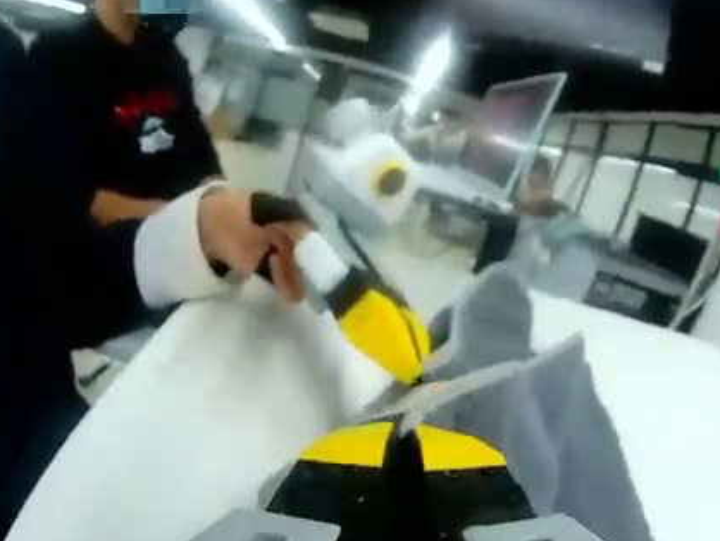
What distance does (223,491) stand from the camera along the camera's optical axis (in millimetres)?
148

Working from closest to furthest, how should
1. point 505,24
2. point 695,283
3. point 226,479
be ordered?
point 226,479 → point 505,24 → point 695,283

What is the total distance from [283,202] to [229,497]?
6.87 inches

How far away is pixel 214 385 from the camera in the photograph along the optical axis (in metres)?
0.219

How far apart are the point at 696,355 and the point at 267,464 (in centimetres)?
86.4

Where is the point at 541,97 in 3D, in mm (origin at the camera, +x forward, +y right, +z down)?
(505, 299, -290)

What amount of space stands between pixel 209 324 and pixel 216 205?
0.096 meters

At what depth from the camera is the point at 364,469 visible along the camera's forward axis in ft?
0.264

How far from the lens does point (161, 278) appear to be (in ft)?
0.934

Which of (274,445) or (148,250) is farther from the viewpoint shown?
(148,250)

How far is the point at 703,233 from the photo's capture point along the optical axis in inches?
91.22

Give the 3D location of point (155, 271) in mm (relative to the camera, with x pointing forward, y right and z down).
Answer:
(284, -179, 2)

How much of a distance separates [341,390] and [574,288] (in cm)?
205.7

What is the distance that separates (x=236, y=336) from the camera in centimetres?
27.5

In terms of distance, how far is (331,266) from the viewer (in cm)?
19.7

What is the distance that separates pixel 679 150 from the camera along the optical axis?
2.582 metres

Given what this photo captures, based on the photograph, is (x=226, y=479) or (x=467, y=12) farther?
(x=467, y=12)

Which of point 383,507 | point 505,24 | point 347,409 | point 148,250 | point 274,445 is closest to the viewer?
point 383,507

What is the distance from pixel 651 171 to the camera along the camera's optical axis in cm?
294.6

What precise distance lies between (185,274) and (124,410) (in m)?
0.138

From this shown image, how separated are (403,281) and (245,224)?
0.275 meters

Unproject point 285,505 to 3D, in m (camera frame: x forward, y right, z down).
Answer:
(0.064, -0.017, 0.049)

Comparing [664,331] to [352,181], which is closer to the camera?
[352,181]
